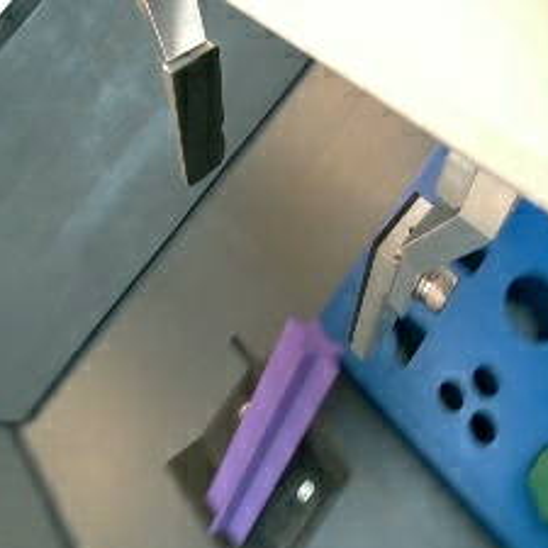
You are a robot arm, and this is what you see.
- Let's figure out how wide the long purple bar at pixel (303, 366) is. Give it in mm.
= 44
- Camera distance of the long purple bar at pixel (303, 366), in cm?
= 25
